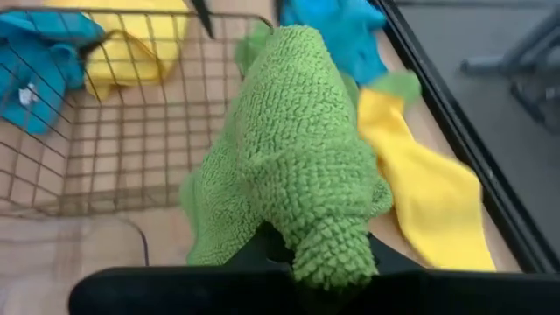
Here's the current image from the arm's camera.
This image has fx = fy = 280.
Operator: Find the distance between the spot at pixel <14, 197> and the camera. Measure in cm. Round it. Leave out the unit.
Robot: 31
Operator: farther from camera: the spot at pixel <499, 115> or the spot at pixel <25, 108>?
Robot: spot at pixel <499, 115>
Operator: How far is the basket seen at <132, 131> from where the picture was taken in cm? Round it. Leave out the unit.
Robot: 37
Operator: Which one is farther, camera-wise: the spot at pixel <288, 216> or the spot at pixel <211, 97>?
Robot: spot at pixel <211, 97>
Operator: How far into the scene is the spot at pixel <342, 193>, counting from the camera in cm? Round it. Leave out the unit.
Robot: 8
